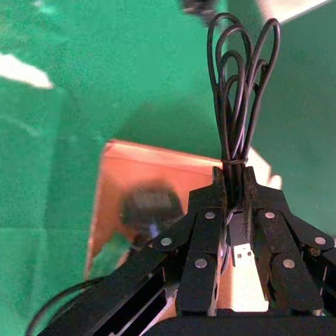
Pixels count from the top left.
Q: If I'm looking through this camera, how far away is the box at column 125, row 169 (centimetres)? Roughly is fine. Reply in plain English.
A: The z-distance from the camera to the box at column 125, row 169 is 43 centimetres.
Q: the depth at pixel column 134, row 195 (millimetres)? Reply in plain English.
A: The distance between the lens and pixel column 134, row 195 is 426 millimetres.
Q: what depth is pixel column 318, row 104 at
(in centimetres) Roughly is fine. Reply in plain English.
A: Relative to the camera, pixel column 318, row 104 sits at a depth of 67 centimetres.
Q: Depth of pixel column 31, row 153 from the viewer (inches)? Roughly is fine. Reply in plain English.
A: From where the picture was taken, pixel column 31, row 153 is about 16 inches away.
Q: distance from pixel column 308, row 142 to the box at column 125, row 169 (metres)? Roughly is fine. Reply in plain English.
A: Measured in 3D, the distance from pixel column 308, row 142 to the box at column 125, row 169 is 0.42 metres.
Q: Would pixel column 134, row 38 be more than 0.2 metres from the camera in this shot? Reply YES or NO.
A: YES
